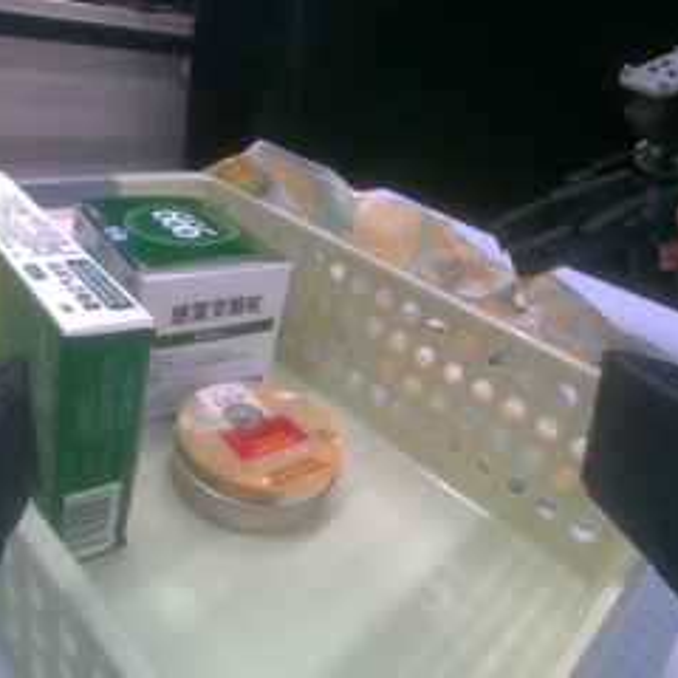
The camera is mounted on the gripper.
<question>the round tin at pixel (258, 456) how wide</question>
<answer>66 mm</answer>
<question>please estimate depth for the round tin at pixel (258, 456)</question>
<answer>244 mm</answer>
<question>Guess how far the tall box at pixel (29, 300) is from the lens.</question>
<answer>182 mm</answer>
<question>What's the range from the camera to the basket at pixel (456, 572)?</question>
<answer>243 mm</answer>
